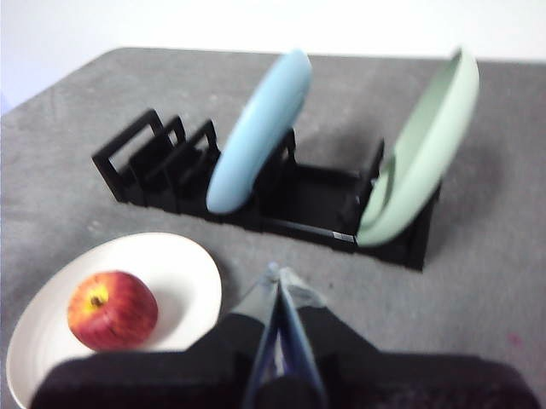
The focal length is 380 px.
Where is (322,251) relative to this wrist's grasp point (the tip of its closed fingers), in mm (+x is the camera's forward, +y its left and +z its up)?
(282, -47, -27)

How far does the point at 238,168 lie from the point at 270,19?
1.836 feet

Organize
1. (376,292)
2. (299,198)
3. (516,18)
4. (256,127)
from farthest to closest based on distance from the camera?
(516,18), (299,198), (376,292), (256,127)

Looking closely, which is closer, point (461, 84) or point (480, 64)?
point (461, 84)

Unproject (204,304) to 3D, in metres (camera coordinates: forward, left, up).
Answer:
(0.372, 0.073, -0.098)

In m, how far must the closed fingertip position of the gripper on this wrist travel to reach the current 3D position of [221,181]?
0.222

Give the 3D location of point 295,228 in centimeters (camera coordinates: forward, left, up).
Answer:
(42.3, -1.7, -2.8)

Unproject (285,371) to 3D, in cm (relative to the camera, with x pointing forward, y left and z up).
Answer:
(11.8, -0.2, -5.2)

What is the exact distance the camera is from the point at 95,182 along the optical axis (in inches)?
22.52

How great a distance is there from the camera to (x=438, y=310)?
34.7 cm

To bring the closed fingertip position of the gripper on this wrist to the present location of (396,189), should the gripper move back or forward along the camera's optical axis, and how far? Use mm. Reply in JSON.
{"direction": "forward", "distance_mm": 153}

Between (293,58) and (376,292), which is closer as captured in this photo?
(293,58)

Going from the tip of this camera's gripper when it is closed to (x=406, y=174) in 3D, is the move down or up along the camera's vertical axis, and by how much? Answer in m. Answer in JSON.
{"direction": "up", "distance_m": 0.047}

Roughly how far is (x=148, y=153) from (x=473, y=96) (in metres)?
0.380

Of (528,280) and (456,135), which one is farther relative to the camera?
(528,280)

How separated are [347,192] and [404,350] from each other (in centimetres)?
20.0

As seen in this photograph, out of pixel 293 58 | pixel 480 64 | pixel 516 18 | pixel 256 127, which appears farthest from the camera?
pixel 480 64

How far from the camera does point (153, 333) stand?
1.212ft

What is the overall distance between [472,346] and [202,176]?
370mm

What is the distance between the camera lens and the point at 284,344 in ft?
0.374

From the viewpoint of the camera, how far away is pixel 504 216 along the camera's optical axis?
1.352ft

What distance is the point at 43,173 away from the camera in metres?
0.613

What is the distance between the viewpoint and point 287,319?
10.4 cm

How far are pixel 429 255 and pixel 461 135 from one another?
15.2 centimetres

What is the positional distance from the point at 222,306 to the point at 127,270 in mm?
123

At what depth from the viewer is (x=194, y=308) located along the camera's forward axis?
0.377 metres

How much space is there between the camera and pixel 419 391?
5.3cm
